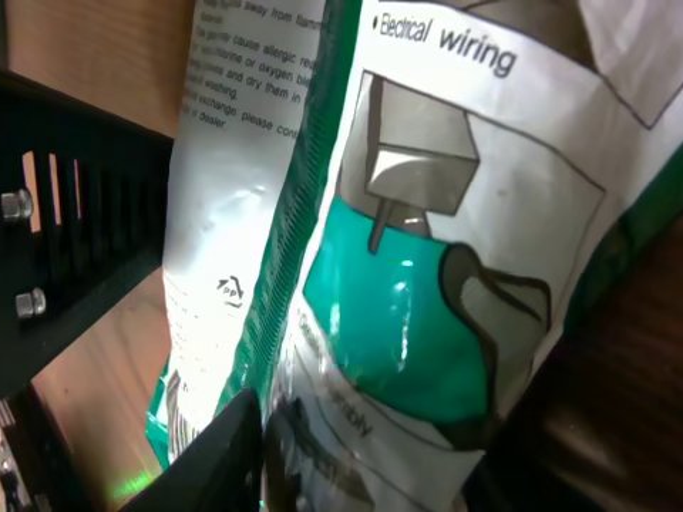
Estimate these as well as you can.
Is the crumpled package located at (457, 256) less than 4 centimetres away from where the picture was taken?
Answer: No
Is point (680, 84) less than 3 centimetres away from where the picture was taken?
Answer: No
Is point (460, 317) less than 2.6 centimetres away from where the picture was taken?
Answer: No
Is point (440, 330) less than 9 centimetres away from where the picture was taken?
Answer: Yes
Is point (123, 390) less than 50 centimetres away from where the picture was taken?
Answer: Yes
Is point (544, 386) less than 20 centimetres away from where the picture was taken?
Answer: Yes
